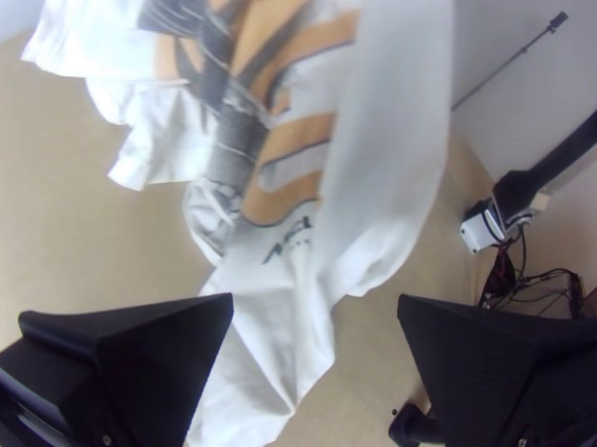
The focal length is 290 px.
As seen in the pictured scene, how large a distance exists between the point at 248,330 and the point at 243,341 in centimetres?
1.1

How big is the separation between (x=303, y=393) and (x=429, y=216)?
30.2 cm

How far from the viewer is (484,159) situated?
1102mm

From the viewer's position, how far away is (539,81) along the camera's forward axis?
2.462 feet

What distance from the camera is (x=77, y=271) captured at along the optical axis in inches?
6.77

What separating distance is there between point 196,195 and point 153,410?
208 millimetres

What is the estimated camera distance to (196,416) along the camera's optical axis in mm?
168

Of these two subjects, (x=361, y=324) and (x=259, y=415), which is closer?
(x=259, y=415)

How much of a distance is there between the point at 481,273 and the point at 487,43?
1089mm

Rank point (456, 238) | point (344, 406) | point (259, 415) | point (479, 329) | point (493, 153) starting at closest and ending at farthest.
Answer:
1. point (479, 329)
2. point (259, 415)
3. point (344, 406)
4. point (456, 238)
5. point (493, 153)

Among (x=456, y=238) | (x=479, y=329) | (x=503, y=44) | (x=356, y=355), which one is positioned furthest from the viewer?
(x=503, y=44)

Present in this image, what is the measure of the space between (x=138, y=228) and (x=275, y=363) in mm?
156

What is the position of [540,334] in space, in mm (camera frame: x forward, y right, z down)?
(41, 51, 23)

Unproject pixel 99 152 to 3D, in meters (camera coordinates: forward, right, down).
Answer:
(0.216, -0.187, -0.067)

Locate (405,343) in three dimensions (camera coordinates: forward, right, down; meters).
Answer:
(0.276, 0.115, 0.131)

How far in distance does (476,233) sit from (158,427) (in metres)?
0.48

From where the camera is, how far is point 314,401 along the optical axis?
211 mm

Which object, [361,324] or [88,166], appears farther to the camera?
[361,324]

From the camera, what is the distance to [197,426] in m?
0.16

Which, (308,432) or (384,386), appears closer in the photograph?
(308,432)

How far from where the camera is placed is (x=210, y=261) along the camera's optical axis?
22.7 cm

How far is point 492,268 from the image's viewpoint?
423 mm

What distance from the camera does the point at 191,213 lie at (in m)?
0.23
